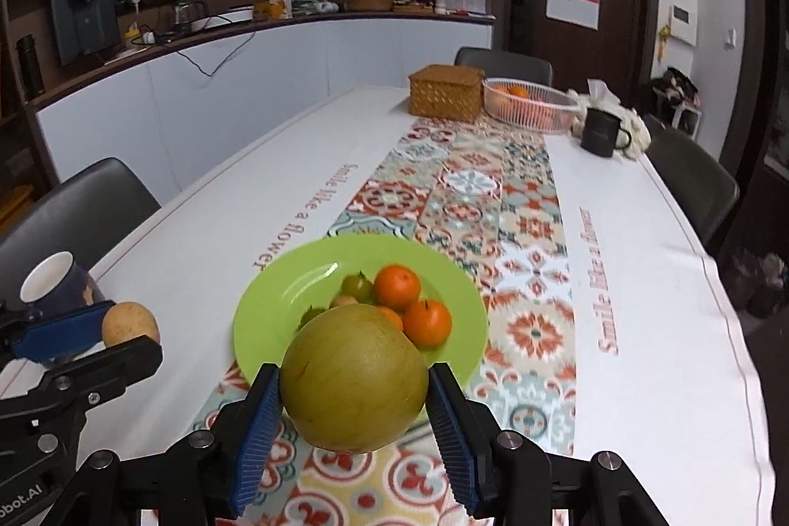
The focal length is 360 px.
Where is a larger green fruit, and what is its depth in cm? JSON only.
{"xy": [354, 382], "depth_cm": 9.5}
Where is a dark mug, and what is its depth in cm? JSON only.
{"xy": [601, 126], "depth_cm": 57.9}
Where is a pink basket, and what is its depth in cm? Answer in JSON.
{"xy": [546, 110], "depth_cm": 65.7}
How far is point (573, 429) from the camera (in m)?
0.225
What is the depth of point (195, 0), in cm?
115.1
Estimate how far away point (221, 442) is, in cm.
7.5
